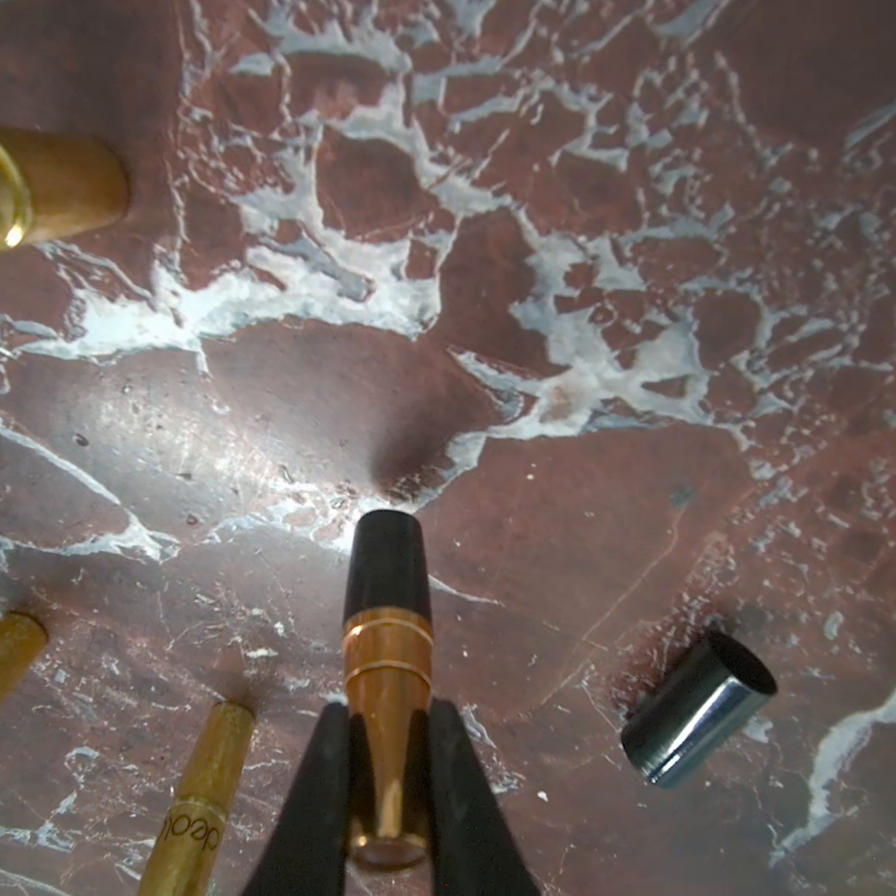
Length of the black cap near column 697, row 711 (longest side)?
About 5.1 centimeters.
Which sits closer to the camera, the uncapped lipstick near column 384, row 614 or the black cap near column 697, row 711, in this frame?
the uncapped lipstick
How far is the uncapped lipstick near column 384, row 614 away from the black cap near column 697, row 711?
Somewhere around 11.2 centimeters.
